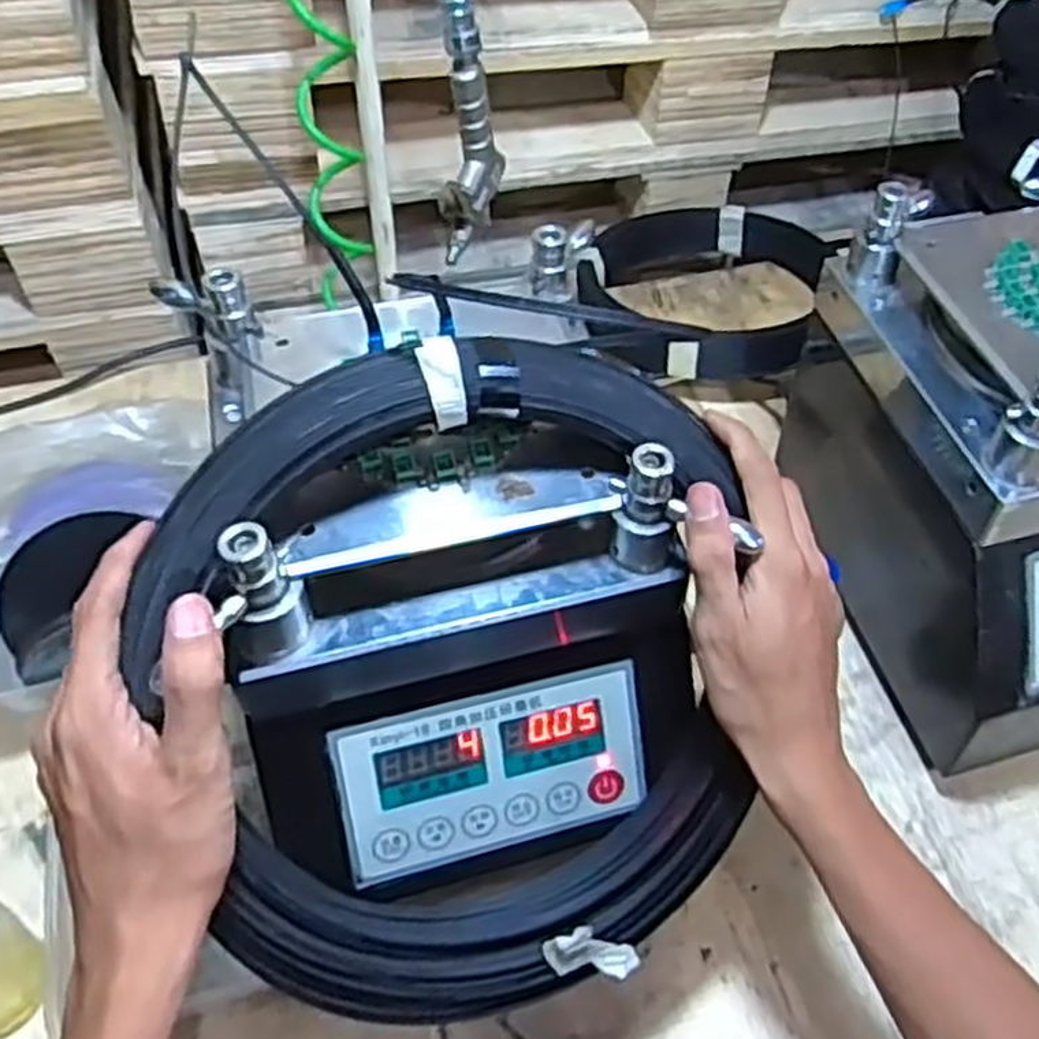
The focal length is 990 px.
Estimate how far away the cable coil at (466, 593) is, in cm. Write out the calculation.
Edges: (445, 336), (445, 1024)
Actual size ~ 31.8 cm
Size in pixels = 1024 - 336 = 688 px
Distance from the camera = focal length * actual size / size in pixels = 990 * 31.8 / 688 = 45.8 cm
